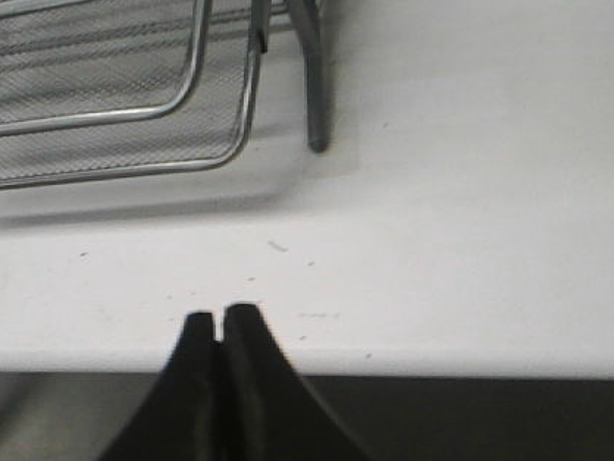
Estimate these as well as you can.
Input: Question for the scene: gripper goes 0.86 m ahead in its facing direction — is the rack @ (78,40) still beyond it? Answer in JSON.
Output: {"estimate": false}
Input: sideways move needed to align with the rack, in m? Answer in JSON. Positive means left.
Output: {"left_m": 0.098}
